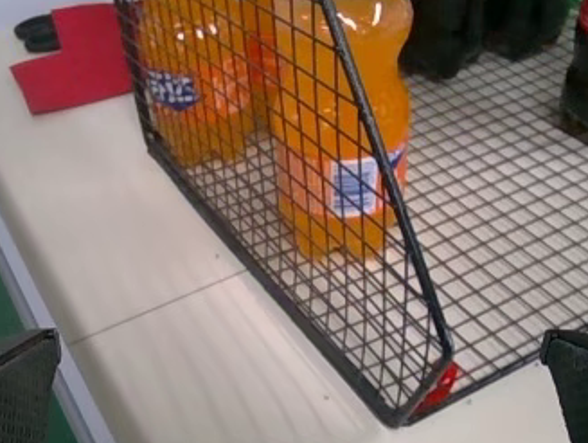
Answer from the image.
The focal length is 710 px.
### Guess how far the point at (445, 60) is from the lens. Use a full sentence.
The depth of the point at (445, 60) is 465 millimetres.

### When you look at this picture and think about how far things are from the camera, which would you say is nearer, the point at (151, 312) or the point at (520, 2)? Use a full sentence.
From the camera's viewpoint, the closer of the point at (151, 312) and the point at (520, 2) is the point at (151, 312).

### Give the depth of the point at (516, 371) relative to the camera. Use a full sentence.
The camera is separated from the point at (516, 371) by 296 millimetres.

